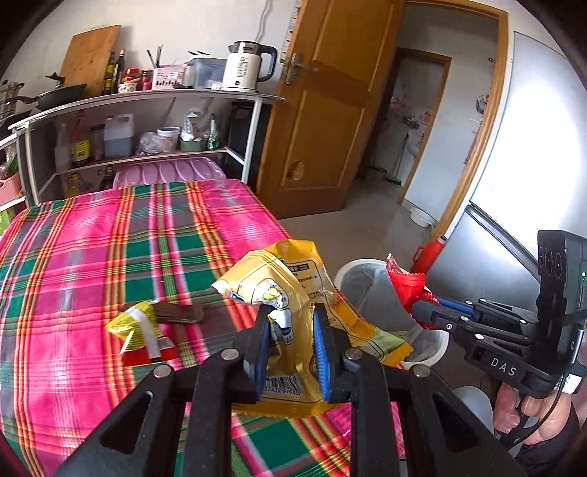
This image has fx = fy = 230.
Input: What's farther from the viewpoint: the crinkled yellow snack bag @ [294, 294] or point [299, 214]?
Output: Point [299, 214] sits farther back.
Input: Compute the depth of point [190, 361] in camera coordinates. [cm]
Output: The camera is 16.9 cm from point [190, 361].
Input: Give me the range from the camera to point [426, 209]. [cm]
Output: 215.0 cm, roughly.
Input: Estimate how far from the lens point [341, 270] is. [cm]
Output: Roughly 38.4 cm from the viewpoint.
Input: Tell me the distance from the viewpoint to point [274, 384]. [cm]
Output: I'd estimate 9.3 cm.
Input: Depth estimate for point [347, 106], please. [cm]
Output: Maybe 111.5 cm.
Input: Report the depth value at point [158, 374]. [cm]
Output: Its depth is about 6.0 cm.
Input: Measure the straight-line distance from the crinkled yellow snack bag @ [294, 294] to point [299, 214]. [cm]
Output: The distance is about 140.3 cm.
